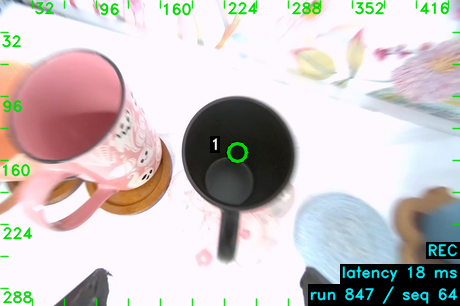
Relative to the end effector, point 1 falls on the right.
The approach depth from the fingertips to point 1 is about 16 centimeters.
